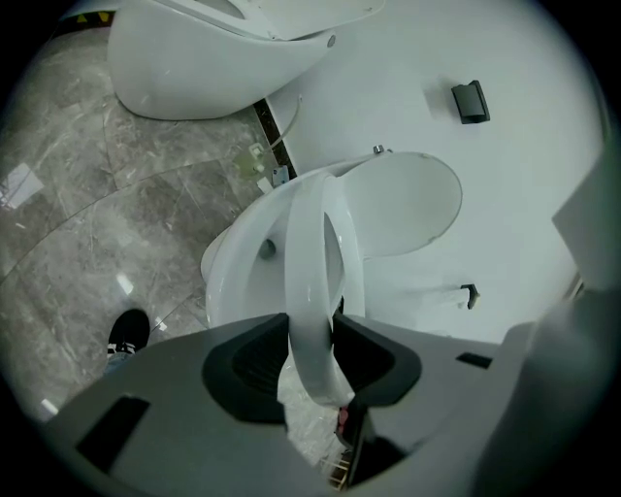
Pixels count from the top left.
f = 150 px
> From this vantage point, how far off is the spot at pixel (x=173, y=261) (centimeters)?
Close to 36.6 cm.
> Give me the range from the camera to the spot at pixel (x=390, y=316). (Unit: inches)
It's 44.8 in away.
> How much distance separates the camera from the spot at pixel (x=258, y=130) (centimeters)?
Looks like 71.3 cm.
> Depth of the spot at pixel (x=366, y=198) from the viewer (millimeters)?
Depth: 449 mm.
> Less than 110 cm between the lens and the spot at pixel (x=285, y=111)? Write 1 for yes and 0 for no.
1
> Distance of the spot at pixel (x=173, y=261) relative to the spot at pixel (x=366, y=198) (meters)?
0.661 m
